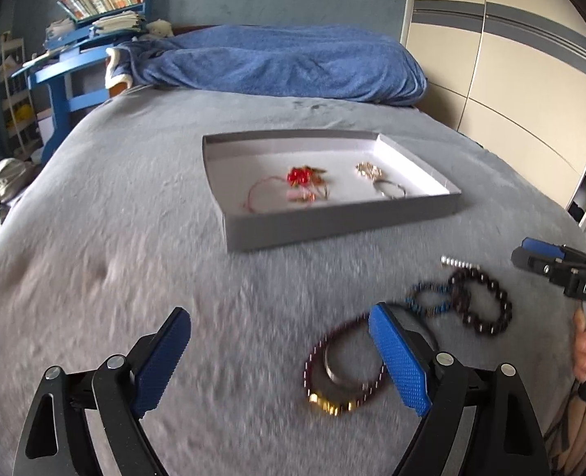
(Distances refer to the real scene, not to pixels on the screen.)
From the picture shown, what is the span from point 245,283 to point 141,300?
0.076 meters

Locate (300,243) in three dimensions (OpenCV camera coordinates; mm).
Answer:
(6, 5, 213)

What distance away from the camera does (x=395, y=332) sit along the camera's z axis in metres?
0.087

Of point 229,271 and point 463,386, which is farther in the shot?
point 229,271

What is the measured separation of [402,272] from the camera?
20.0 centimetres

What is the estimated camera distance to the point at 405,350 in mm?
76

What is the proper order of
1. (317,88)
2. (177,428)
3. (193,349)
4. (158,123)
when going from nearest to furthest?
(177,428), (193,349), (158,123), (317,88)

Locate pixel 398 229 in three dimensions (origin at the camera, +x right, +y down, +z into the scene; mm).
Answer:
(110, -9, 246)

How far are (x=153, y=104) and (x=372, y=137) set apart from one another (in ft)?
2.001

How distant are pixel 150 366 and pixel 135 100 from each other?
77.9cm

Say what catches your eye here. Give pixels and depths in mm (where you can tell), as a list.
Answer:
- dark red beaded bracelet (342, 375)
- grey bed cover (117, 258): 174 mm

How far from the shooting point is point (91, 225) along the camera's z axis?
0.193 m

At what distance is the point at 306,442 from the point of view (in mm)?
97

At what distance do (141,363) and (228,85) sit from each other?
98.4 cm

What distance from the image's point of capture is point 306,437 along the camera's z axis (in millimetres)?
99

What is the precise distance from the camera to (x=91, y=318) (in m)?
0.127

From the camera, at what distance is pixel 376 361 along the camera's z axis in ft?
0.455

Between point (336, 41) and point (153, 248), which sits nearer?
point (153, 248)
